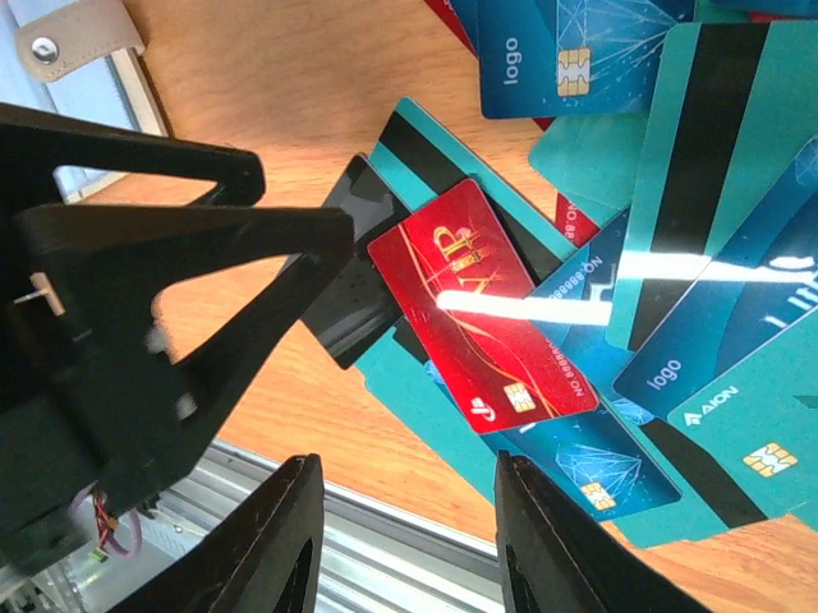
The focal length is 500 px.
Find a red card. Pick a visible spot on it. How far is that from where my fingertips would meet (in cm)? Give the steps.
Where the fingertips would meet: at (408, 481), depth ≈ 9.5 cm
Red card: at (506, 376), depth ≈ 18.0 cm
Ahead = object depth - fingertip depth = 18.0 - 9.5 = 8.5 cm
Right of the fingertips ≈ 3.6 cm
Down from the fingertips ≈ -0.8 cm
Distance = √(ahead² + right² + down²) = √(8.5² + 3.6² + (-0.8)²) = 9.3 cm
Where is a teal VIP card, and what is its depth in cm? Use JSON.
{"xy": [722, 137], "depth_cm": 11.5}
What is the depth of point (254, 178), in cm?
17.1
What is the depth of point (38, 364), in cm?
8.7
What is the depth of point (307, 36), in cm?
17.3
